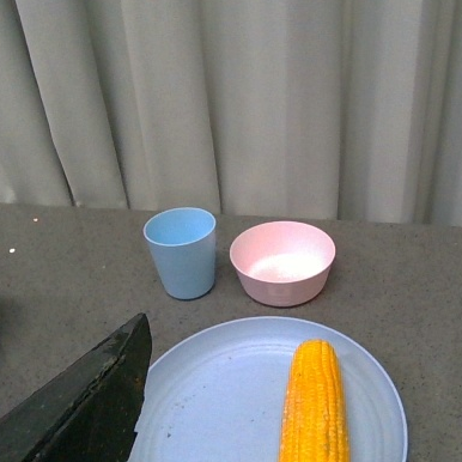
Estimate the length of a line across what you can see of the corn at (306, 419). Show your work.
True size ~ 4.7 cm
Opposite edges: (283, 419), (345, 419)
Apparent size = 345 - 283 = 62 px
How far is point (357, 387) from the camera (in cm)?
41.4
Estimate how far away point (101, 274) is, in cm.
58.1
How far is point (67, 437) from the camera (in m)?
0.070
